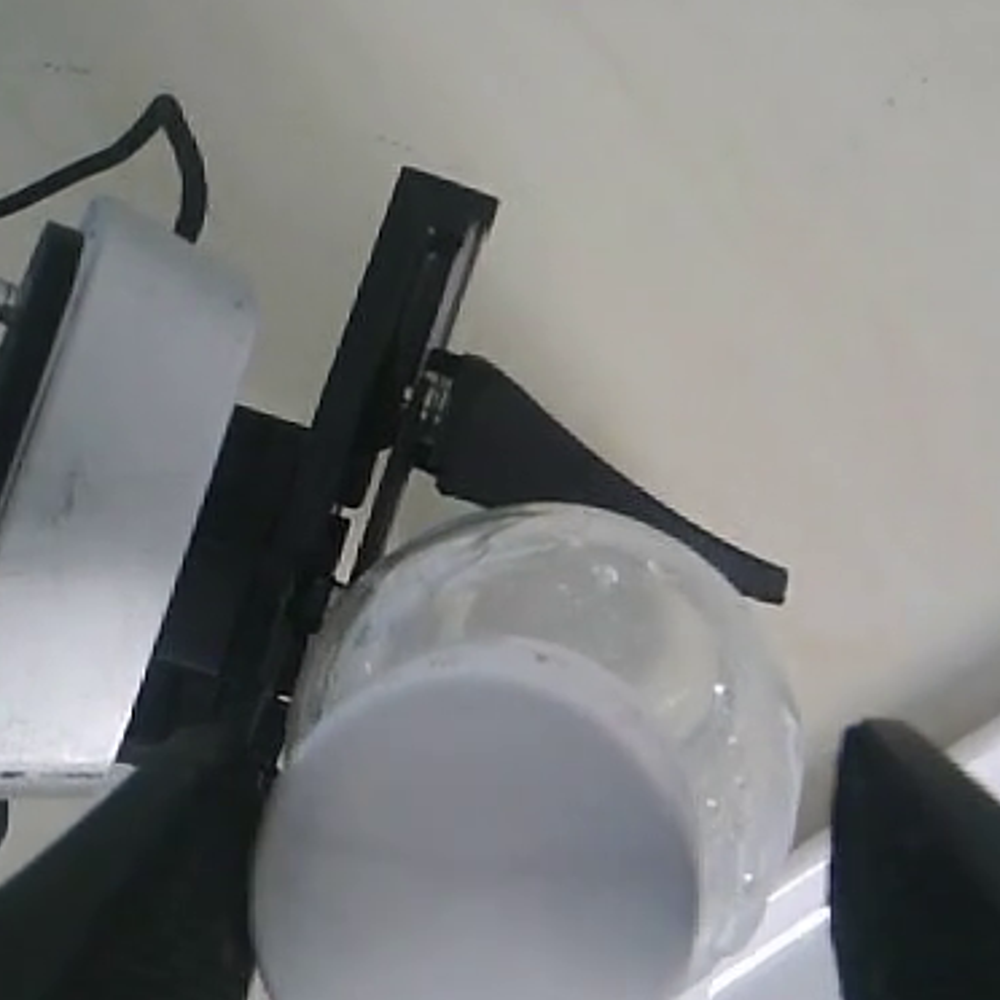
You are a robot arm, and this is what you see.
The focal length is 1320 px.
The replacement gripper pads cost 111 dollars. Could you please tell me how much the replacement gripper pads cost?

The replacement gripper pads cost 111 dollars.

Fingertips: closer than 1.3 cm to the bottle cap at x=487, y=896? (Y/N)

N

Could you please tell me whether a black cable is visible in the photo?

Yes, a black cable is visible.

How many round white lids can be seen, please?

Just one lid

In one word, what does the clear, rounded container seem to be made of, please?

Glass

